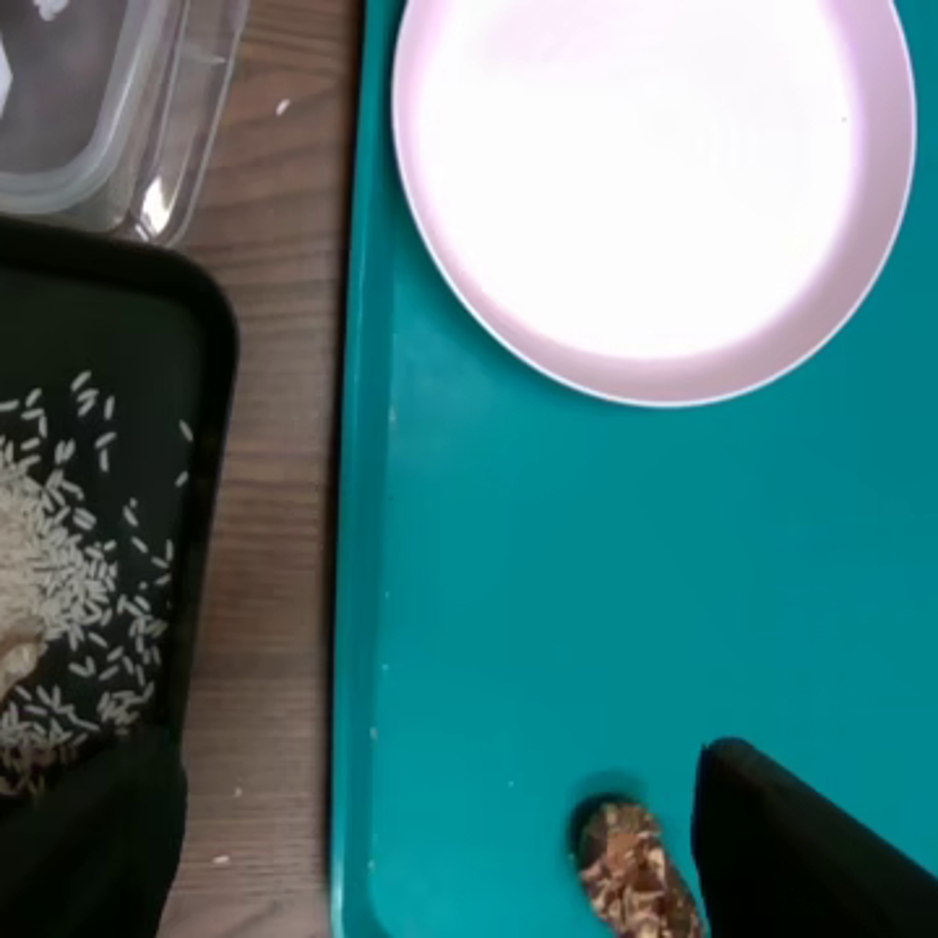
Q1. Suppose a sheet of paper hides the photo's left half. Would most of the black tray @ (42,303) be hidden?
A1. yes

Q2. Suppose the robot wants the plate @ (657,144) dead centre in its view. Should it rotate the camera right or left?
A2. right

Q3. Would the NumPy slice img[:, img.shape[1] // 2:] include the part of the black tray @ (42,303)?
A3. no

